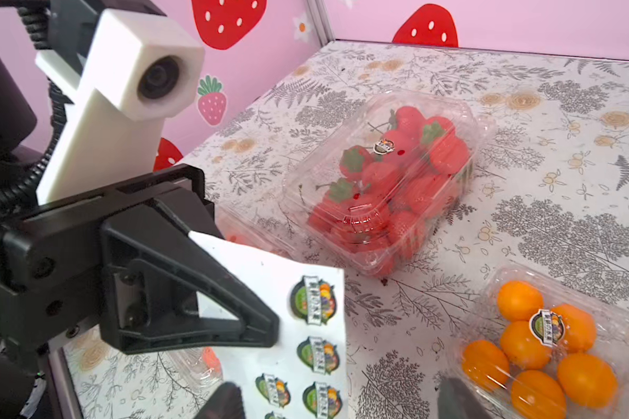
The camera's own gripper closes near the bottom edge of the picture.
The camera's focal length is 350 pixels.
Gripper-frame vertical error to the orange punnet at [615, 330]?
down 4.4 inches
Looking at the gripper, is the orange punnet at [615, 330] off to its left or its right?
right
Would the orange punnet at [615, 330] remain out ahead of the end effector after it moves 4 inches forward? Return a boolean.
true
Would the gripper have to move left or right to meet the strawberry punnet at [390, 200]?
right
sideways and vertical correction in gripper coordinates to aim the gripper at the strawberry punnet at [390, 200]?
right 1.9 inches, down 2.5 inches
